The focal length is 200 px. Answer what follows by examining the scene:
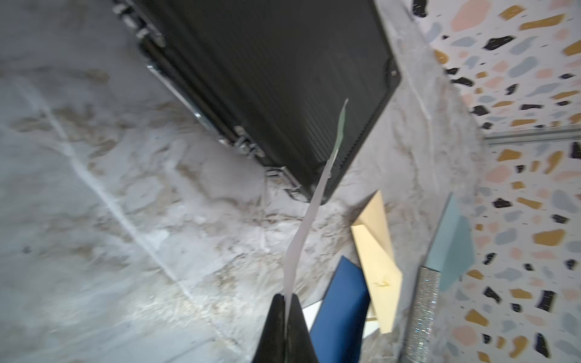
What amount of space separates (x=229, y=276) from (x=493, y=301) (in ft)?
2.667

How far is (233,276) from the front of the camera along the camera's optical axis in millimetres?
227

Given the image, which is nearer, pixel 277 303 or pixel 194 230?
pixel 277 303

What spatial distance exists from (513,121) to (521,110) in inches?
2.18

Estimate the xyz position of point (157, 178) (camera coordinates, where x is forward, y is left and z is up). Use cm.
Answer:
(18.0, 11.5, 0.9)

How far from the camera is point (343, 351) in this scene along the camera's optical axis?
0.333 meters

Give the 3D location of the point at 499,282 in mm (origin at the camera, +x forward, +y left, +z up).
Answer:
(605, -635, -258)

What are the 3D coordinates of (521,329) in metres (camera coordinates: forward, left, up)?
(0.556, -0.645, -0.360)

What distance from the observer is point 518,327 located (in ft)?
1.840

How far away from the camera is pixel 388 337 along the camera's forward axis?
1.409 feet

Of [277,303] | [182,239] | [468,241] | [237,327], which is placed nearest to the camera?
[277,303]

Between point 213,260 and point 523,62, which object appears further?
point 523,62

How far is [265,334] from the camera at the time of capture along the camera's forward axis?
0.070 meters

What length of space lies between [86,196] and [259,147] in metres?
0.136

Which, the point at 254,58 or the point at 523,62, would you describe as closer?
the point at 254,58

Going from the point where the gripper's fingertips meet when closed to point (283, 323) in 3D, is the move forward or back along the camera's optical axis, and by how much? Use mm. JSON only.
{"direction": "back", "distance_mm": 21}

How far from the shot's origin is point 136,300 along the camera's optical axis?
0.179 m

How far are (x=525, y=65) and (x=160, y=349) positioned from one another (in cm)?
76.9

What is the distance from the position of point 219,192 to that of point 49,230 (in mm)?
123

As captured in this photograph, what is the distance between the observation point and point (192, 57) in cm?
13.3

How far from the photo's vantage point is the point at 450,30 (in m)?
0.406

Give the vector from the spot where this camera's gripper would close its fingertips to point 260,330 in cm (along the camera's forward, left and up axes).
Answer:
(15.8, 3.3, -11.4)

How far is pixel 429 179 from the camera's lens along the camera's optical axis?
462mm

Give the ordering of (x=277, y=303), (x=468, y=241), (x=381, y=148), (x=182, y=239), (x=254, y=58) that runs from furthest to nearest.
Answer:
(x=468, y=241) → (x=381, y=148) → (x=182, y=239) → (x=254, y=58) → (x=277, y=303)

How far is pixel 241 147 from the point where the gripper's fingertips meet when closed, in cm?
12.0

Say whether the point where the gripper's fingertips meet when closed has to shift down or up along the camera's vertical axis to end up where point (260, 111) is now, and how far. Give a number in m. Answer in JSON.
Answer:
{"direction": "up", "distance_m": 0.108}

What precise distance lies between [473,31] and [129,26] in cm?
56.6
